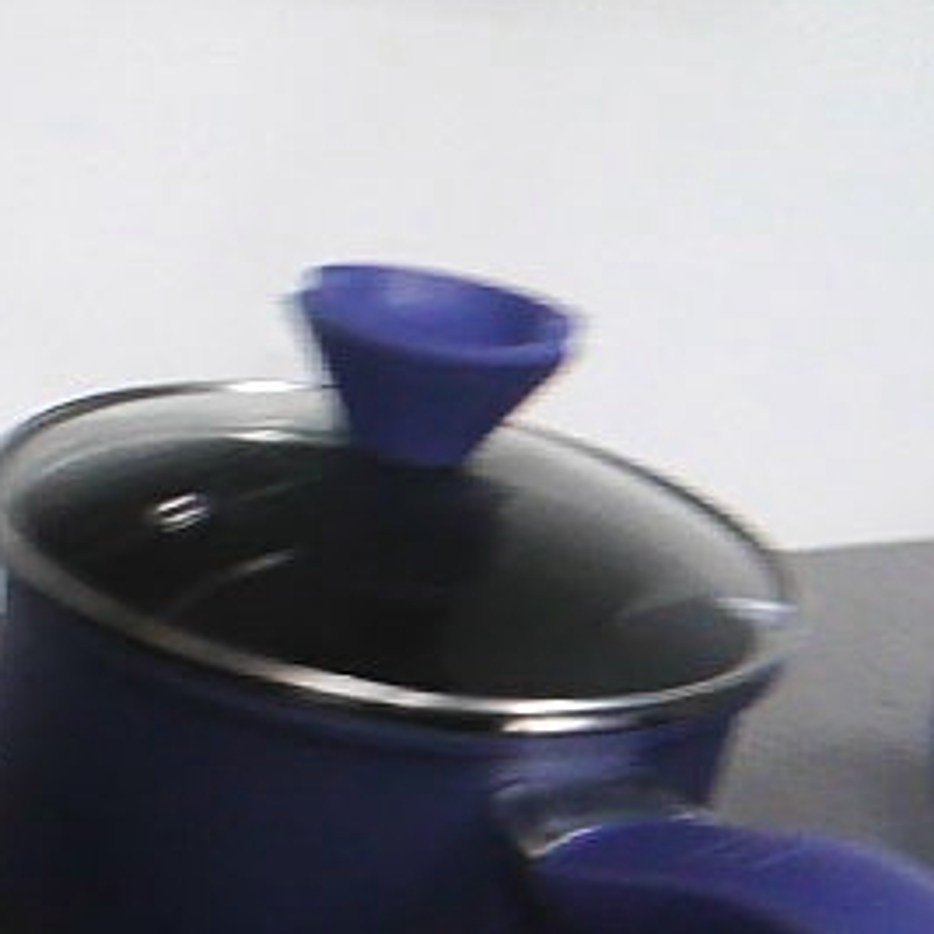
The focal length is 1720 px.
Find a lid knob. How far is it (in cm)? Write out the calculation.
Location: (432, 355)
Opposite edges: (320, 347), (533, 390)
Size in pixels = √((533 − 320)² + (390 − 347)²) = 217 px
Physical size ≈ 4.1 cm
Depth = focal length × physical size / size in pixels = 1720 × 4.1 / 217 = 32.5 cm
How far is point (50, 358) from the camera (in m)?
0.594
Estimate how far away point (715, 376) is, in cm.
73.6
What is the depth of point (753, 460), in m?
0.771
